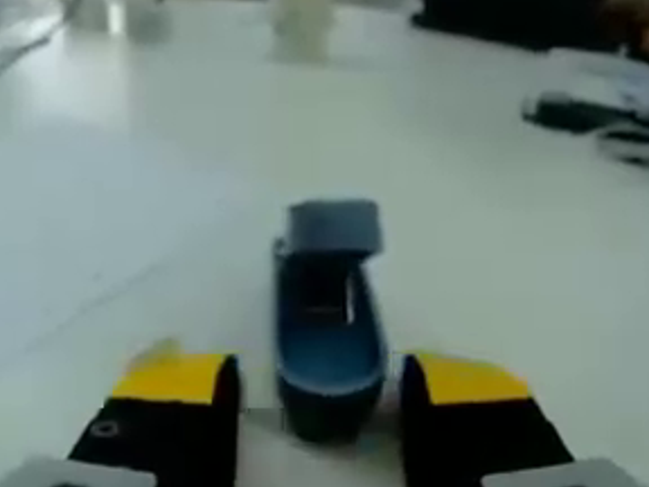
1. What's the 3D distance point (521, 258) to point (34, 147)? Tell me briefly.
Approximately 0.279 m.
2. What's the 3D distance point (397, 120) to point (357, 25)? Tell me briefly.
Approximately 0.458 m.
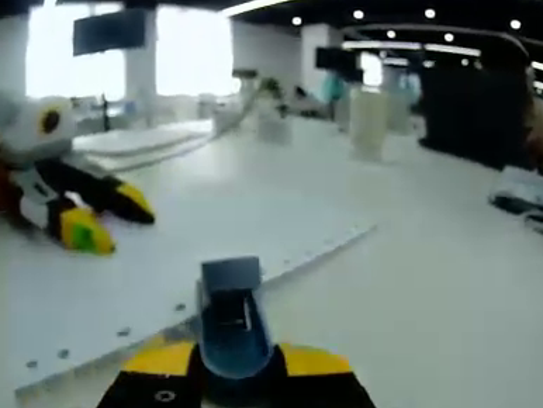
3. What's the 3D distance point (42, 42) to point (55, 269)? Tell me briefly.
Approximately 4.753 m.
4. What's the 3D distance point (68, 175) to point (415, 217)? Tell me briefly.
Approximately 0.357 m.
